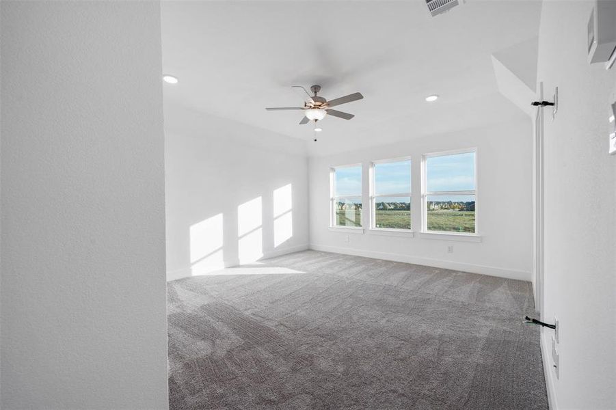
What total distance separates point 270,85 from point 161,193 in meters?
2.97

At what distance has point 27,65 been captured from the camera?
76 centimetres

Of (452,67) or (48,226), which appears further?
(452,67)

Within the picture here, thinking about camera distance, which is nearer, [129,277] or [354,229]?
[129,277]

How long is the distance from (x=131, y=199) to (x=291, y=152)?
5.69 metres

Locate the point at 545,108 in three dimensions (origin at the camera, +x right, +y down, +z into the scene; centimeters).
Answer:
(167, -68, 189)

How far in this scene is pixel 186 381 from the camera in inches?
74.3

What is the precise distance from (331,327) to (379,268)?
2.48 m

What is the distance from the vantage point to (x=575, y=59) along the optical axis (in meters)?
1.04

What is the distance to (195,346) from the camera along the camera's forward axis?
2.35 m

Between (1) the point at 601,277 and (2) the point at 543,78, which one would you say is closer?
(1) the point at 601,277

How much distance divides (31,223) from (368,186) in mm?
5561

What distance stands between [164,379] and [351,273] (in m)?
3.85

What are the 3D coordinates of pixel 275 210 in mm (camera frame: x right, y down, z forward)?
(-759, 119, 6203)

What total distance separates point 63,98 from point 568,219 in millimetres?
1961

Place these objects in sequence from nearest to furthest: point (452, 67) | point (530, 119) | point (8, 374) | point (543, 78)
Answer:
point (8, 374), point (543, 78), point (452, 67), point (530, 119)

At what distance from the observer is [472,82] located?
3.55m

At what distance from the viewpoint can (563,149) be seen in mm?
1288

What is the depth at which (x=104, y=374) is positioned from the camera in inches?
34.3

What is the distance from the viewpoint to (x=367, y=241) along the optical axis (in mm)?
5887

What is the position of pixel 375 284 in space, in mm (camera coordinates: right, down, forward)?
(1001, 1178, 3965)

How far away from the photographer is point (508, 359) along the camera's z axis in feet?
6.83

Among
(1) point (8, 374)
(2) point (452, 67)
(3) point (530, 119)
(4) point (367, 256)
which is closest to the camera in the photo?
(1) point (8, 374)
